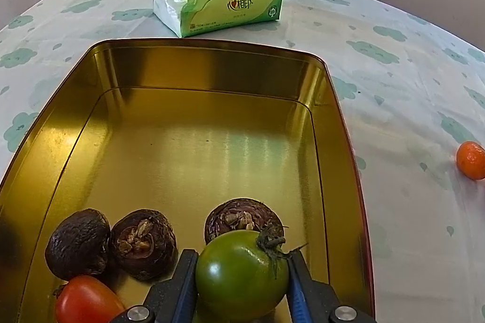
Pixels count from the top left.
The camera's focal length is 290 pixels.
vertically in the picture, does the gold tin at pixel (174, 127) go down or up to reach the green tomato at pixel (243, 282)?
Down
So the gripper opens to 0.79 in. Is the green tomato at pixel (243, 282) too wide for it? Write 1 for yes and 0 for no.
1
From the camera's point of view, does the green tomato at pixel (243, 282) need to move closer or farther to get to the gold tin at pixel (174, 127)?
Farther
